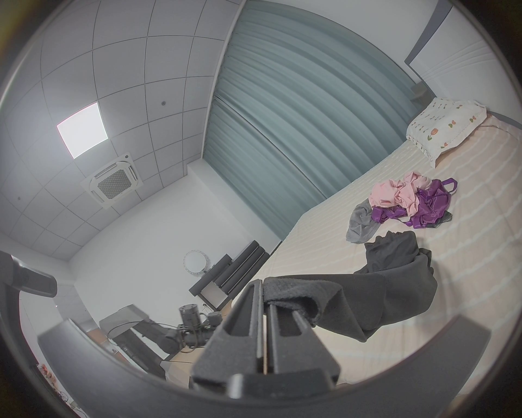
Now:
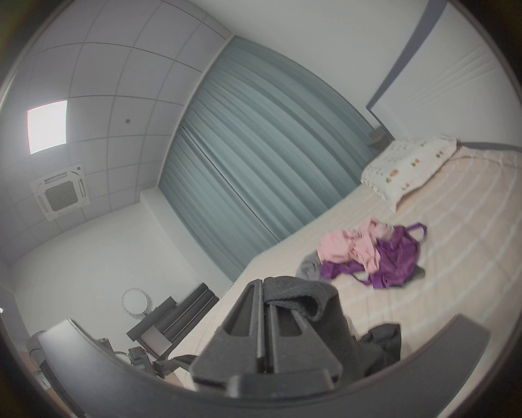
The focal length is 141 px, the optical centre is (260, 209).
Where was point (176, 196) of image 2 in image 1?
[221, 164]
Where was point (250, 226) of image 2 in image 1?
[297, 184]
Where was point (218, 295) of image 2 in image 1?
[268, 251]
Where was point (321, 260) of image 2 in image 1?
[372, 205]
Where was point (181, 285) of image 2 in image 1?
[235, 243]
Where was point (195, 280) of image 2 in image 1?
[247, 238]
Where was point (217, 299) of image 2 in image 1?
[267, 255]
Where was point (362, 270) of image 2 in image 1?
[405, 214]
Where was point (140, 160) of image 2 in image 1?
[182, 136]
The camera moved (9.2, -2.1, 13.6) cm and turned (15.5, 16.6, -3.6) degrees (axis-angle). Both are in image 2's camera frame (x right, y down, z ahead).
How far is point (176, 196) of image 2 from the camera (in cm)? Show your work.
In image 1: (221, 164)
Lens distortion: too large to triangulate
Depth ~ 266.1 cm
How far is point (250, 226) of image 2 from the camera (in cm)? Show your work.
In image 1: (297, 184)
Lens distortion: small
Without the rotation = (297, 184) rotated by (-15.5, -16.6, 3.6) degrees = (255, 224)
Disparity in x = 255 - 250 = 5 px, too small to triangulate
Depth ~ 204.2 cm
